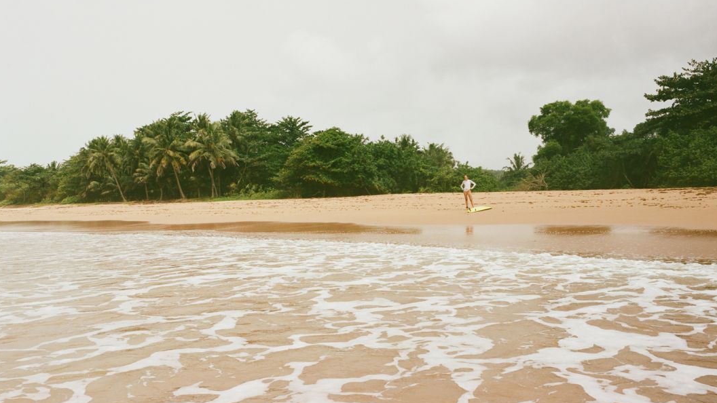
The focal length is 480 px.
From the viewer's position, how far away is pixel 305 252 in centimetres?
1059

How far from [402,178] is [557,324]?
3941 centimetres

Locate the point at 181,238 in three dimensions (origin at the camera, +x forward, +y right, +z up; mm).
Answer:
(15017, -5539, -1159)

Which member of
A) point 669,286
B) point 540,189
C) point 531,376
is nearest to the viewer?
point 531,376

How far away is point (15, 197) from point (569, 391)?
84.4 meters

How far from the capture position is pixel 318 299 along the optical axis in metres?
5.90

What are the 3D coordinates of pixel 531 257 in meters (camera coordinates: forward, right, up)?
(8.91, 3.19, -1.03)

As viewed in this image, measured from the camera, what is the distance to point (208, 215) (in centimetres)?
2745

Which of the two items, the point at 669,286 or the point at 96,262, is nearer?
the point at 669,286

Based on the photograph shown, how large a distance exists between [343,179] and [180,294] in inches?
1291

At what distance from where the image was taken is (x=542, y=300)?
221 inches

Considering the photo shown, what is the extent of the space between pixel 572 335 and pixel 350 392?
2239mm

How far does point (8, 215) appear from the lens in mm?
41811

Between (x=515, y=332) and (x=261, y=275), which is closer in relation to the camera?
(x=515, y=332)

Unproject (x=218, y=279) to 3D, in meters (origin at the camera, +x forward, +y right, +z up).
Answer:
(7.37, -2.15, -1.20)

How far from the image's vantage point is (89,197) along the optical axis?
60.4 m

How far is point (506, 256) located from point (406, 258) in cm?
188

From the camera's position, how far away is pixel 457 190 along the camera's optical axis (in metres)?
39.9

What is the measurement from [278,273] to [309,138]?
119 feet

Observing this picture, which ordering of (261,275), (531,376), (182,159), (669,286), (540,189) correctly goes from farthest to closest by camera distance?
(182,159) → (540,189) → (261,275) → (669,286) → (531,376)

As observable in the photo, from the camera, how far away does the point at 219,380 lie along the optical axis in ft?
11.1

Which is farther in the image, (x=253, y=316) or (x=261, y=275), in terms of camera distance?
(x=261, y=275)

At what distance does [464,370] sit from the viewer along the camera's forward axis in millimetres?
3513
